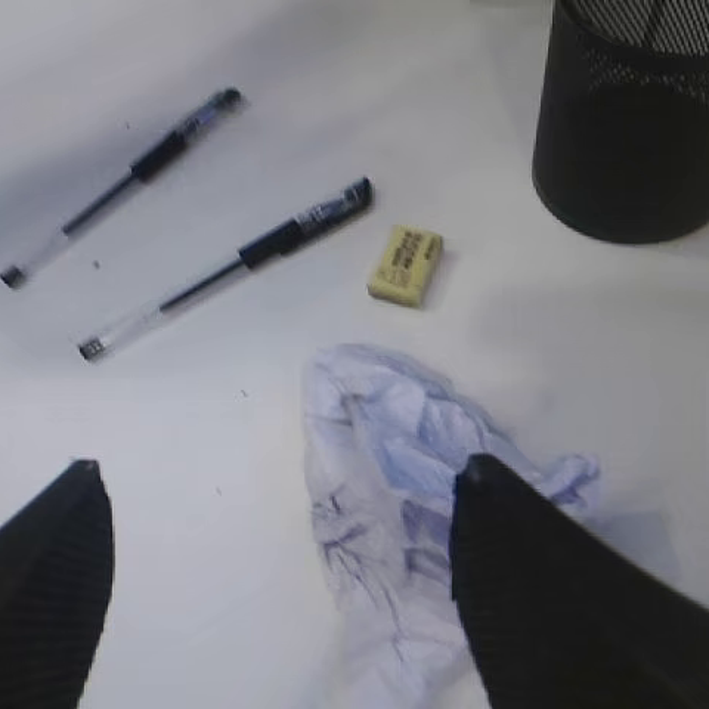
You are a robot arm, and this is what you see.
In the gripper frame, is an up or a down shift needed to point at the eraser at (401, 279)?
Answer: down
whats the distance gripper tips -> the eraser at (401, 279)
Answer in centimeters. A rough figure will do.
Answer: 19 centimeters
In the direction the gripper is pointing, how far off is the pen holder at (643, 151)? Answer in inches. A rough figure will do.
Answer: 6 inches
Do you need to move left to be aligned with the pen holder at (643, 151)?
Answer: no
